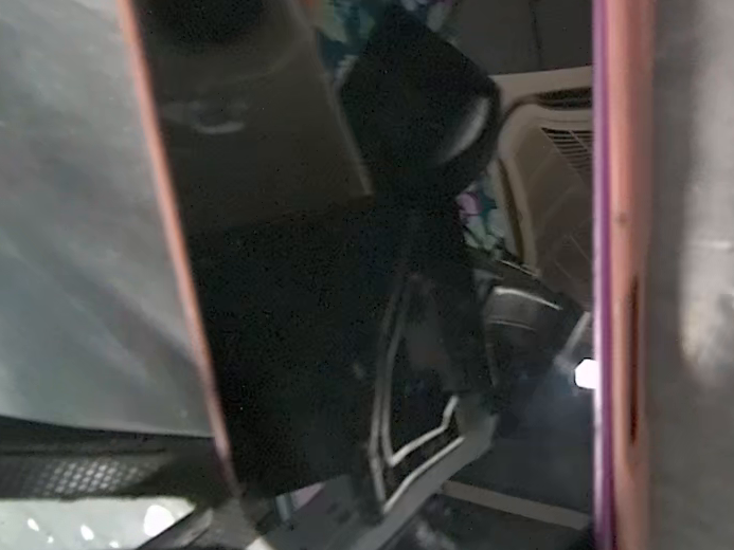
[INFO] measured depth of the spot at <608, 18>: 0.06 m
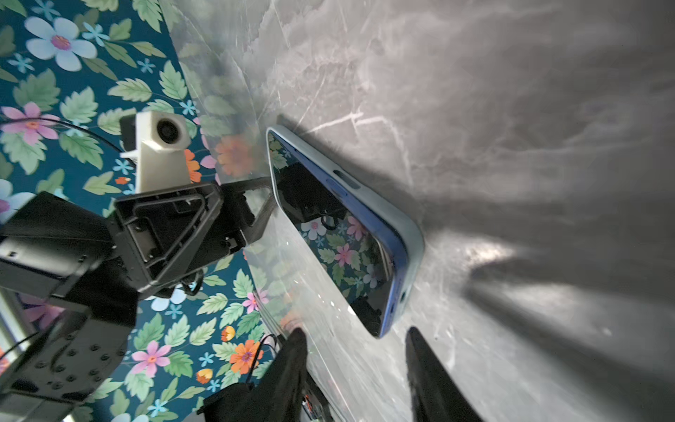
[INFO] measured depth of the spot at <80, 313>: 0.20 m
